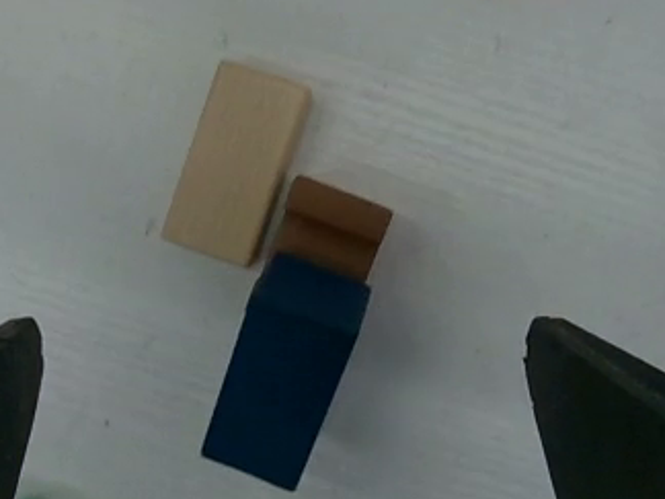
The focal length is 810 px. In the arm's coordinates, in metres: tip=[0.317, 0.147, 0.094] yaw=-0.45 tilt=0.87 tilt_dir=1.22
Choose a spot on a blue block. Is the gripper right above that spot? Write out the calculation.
Blue block: pixel (304, 317)
Spot straight below the gripper: (321, 284)
Error right in the picture ≈ -0.003 m
Error up in the picture ≈ -0.007 m
Picture right, in the arm's axes = (cos(yaw), sin(yaw)) = (cos(-0.45), sin(-0.45)) = (0.900, -0.435)
Picture up, in the arm's axes = (-sin(yaw), cos(yaw)) = (0.435, 0.900)
Move = error right × picture right + error up × picture up = -0.003 × (0.900, -0.435) + (-0.007) × (0.435, 0.900) = (-0.006, -0.005) m
Target = tip + move = (0.317, 0.147) + (-0.006, -0.005) = (0.311, 0.142) m
Distance to move = √((-0.006)² + (-0.005)²) = 0.008 m
Lined up (within 0.02 m)? 0.008 < 0.02, so yes
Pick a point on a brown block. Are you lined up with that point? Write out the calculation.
Brown block: pixel (253, 116)
Spot straight below the gripper: (321, 284)
Error right in the picture ≈ -0.022 m
Error up in the picture ≈ 0.048 m
Picture right, in the arm's axes = (cos(yaw), sin(yaw)) = (cos(-0.45), sin(-0.45)) = (0.900, -0.435)
Picture up, in the arm's axes = (-sin(yaw), cos(yaw)) = (0.435, 0.900)
Move = error right × picture right + error up × picture up = -0.022 × (0.900, -0.435) + 0.048 × (0.435, 0.900) = (0.001, 0.053) m
Target = tip + move = (0.317, 0.147) + (0.001, 0.053) = (0.318, 0.200) m
Distance to move = √(0.001² + 0.053²) = 0.053 m
Lined up (within 0.02 m)? 0.053 ≥ 0.02, so no
